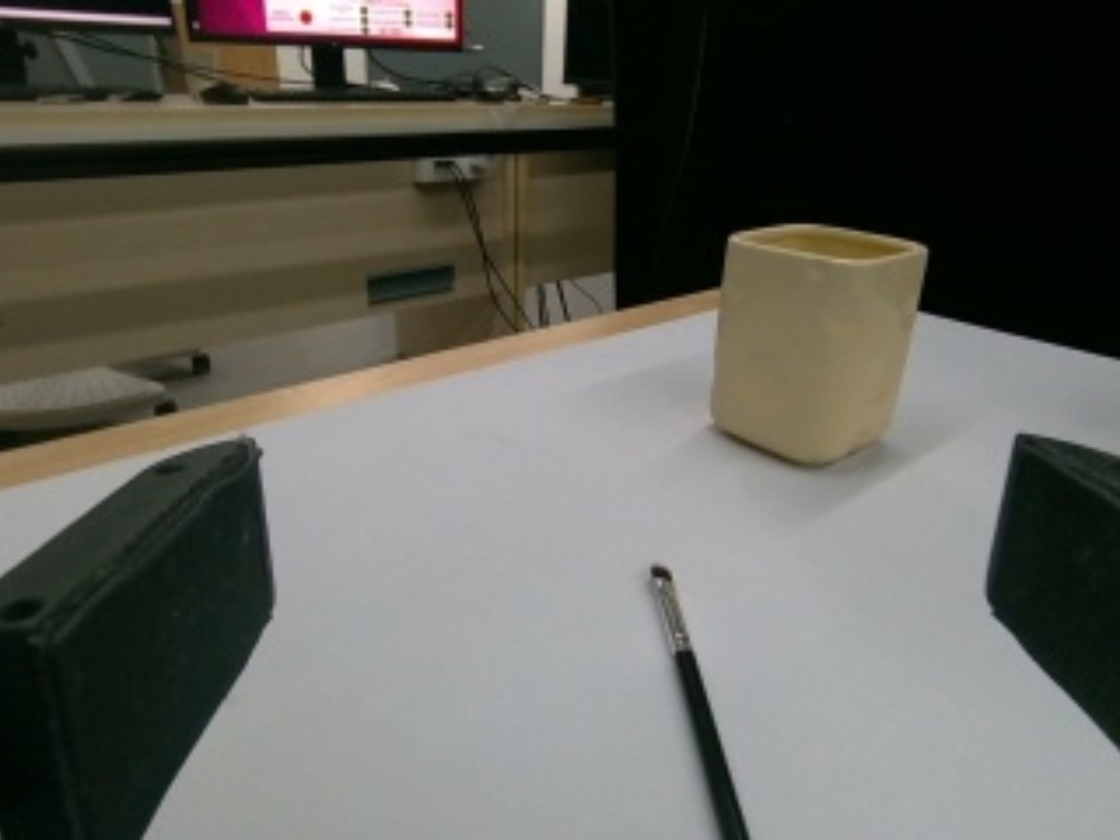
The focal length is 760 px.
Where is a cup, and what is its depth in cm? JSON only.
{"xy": [820, 285], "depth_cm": 35.5}
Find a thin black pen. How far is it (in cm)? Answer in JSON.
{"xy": [698, 701], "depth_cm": 24.1}
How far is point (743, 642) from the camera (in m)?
0.272
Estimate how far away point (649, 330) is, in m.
0.609
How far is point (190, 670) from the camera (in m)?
0.075
